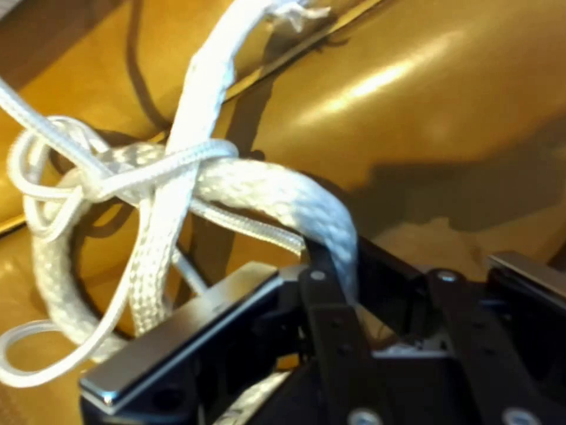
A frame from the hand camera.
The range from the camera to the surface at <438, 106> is 7in.
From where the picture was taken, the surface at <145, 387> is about 3in away.
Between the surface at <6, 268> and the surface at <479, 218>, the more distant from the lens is the surface at <6, 268>.
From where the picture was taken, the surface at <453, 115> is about 7in away.
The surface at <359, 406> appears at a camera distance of 3in.
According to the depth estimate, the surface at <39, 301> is 10in from the camera.
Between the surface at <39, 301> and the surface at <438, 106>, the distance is 9in.
